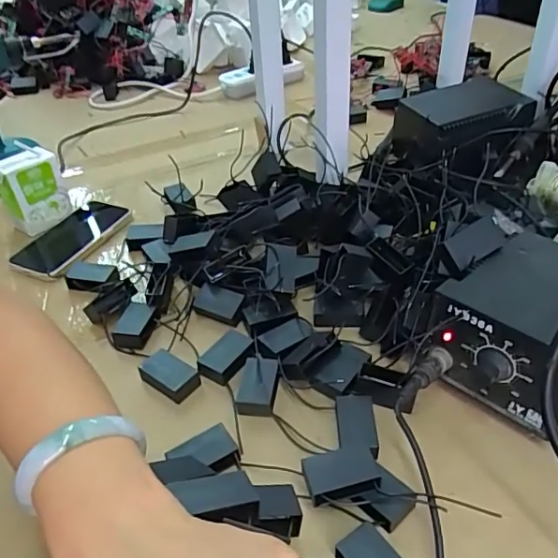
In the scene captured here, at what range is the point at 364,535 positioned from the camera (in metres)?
0.328

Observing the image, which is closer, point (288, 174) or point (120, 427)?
point (120, 427)

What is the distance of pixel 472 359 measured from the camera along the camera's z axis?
399 mm

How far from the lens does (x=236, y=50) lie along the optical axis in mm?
1064

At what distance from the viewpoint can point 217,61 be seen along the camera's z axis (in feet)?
3.636

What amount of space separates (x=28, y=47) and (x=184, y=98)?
0.288m

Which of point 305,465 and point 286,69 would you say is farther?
point 286,69

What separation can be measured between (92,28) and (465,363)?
0.984 m

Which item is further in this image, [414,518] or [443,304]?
[443,304]

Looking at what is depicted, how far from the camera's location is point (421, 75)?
926 millimetres

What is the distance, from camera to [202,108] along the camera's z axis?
3.108ft

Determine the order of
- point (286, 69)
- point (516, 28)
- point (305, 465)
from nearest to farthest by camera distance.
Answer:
point (305, 465)
point (286, 69)
point (516, 28)

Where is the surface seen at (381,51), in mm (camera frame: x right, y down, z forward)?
(204, -451, 1073)

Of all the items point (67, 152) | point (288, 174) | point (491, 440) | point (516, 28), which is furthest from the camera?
point (516, 28)

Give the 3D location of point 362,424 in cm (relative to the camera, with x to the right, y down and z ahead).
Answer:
(6.2, 10.8, 38.5)

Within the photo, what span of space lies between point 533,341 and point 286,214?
11.49 inches

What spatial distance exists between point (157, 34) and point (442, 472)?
977mm

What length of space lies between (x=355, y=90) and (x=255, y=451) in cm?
76.5

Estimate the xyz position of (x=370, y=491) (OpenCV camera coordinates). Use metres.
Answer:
(0.062, 0.144, 0.350)

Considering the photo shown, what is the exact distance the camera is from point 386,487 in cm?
35.1

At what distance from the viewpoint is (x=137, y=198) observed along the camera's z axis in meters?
0.752

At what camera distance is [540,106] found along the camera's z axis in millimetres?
675

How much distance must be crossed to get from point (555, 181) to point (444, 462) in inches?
13.63
